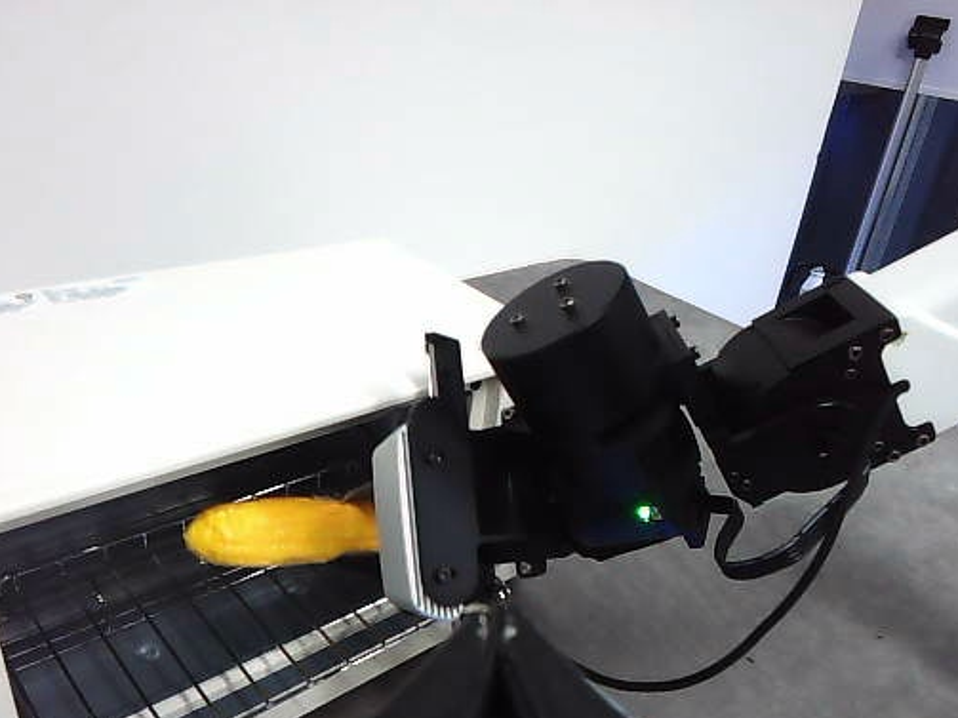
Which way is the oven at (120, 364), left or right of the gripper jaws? Looks like left.
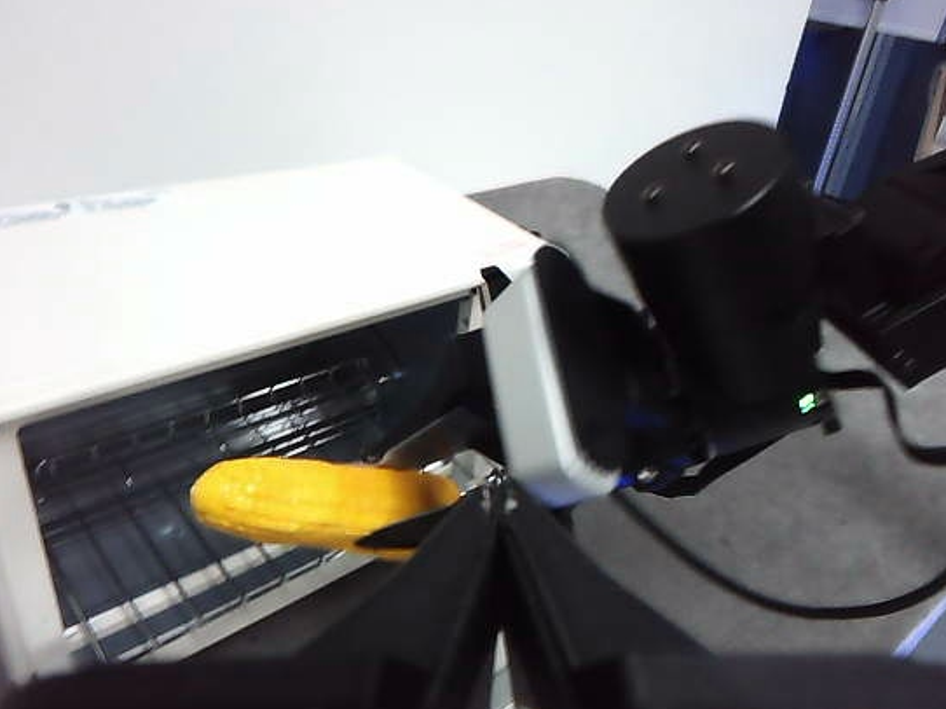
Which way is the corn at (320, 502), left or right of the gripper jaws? Looks like left.
